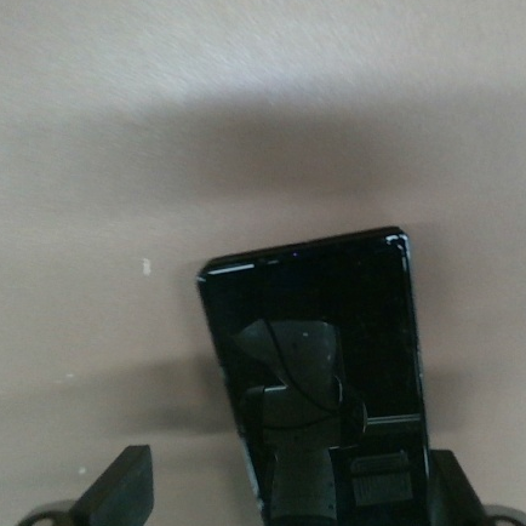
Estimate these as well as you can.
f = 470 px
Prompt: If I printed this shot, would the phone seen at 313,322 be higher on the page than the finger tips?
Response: yes

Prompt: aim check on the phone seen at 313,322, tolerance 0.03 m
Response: no

